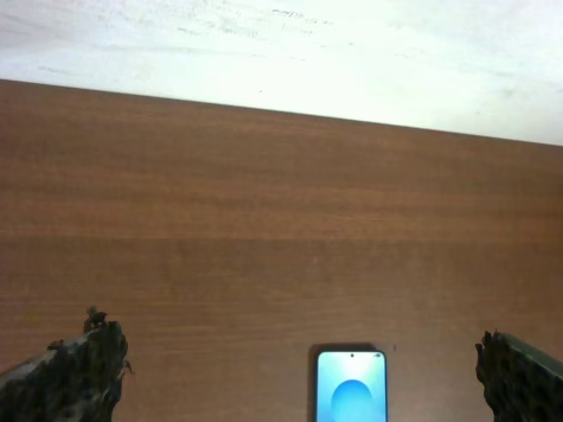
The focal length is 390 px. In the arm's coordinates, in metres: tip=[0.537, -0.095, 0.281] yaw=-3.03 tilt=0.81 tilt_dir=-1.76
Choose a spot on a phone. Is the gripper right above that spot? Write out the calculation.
Phone: at (350, 381)
Going straight down, the gripper lands at: (214, 340)
Offset right in the picture ~ 0.135 m
Offset up in the picture ~ -0.037 m
Picture right, in the arm's axes = (cos(yaw), sin(yaw)) = (cos(-3.03), sin(-3.03)) = (-0.994, -0.111)
Picture up, in the arm's axes = (-sin(yaw), cos(yaw)) = (0.111, -0.994)
Move = offset right * picture right + offset up * picture up = 0.135 * (-0.994, -0.111) + (-0.037) * (0.111, -0.994) = (-0.138, 0.022) m
Target = tip + move = (0.537, -0.095) + (-0.138, 0.022) = (0.399, -0.073) m
Length of the move = sqrt((-0.138)**2 + 0.022**2) = 0.140 m
Lined up (within 0.02 m)? 0.140 >= 0.02, so no
